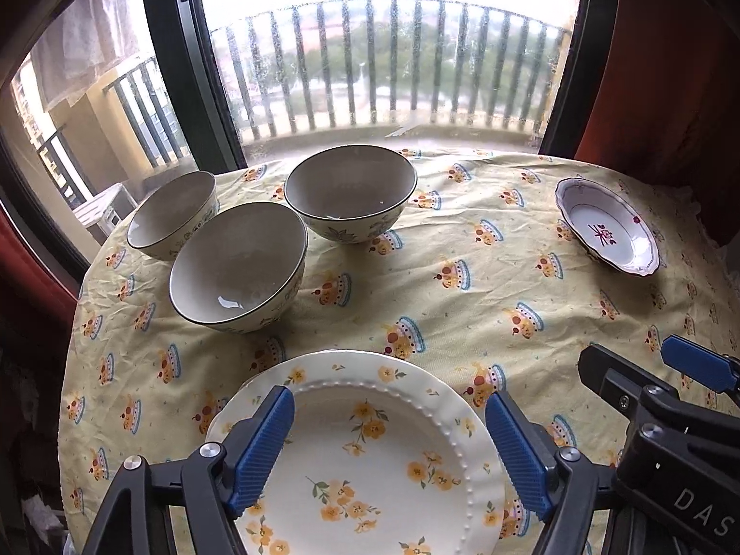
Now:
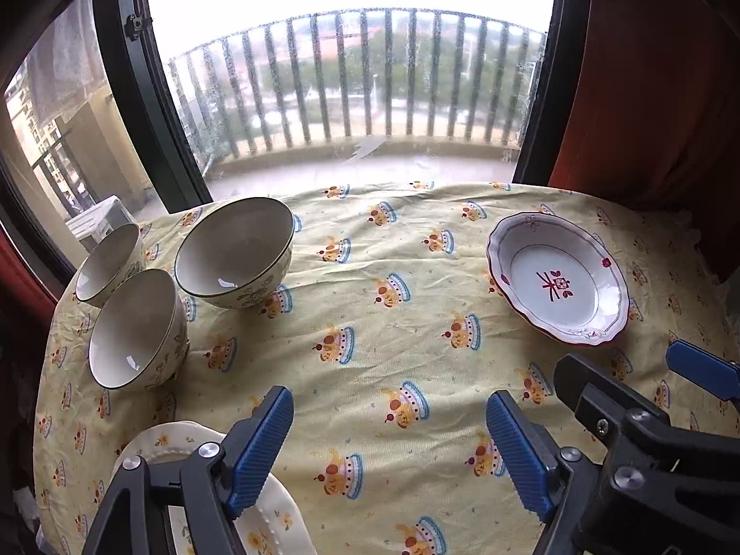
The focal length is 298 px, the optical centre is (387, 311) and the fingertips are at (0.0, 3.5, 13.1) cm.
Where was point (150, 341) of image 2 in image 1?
[253, 276]
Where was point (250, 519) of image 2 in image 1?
[413, 445]
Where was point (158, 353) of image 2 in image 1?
[293, 276]
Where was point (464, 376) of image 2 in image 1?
[559, 298]
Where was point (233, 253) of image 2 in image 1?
[337, 194]
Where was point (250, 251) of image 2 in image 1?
[361, 190]
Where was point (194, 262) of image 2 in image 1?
[305, 195]
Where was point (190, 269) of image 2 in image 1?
[301, 202]
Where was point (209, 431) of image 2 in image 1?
[364, 352]
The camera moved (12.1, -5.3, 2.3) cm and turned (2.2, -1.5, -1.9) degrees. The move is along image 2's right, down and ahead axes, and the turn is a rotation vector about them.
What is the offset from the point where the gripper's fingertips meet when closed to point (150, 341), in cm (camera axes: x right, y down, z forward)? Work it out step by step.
In image 1: (253, 276)
Lens distortion: too large to triangulate
Depth ≈ 23.3 cm
Right of the camera ≈ -24.4 cm
Down from the camera ≈ 3.1 cm
Offset = (right, down, depth) - fingertips = (-24.4, 3.1, 23.3) - (0.0, 3.5, 13.1) = (-24.4, -0.4, 10.2) cm
If I closed now, would that point be between the fingertips? no
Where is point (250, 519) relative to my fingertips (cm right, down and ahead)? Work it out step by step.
In image 1: (413, 445)
Lens distortion: too large to triangulate
Depth ≈ 16.3 cm
Right of the camera ≈ -10.2 cm
Down from the camera ≈ 15.4 cm
Offset = (right, down, depth) - fingertips = (-10.2, 15.4, 16.3) - (0.0, 3.5, 13.1) = (-10.2, 11.9, 3.2) cm
If I closed now, would that point be between the fingertips? no
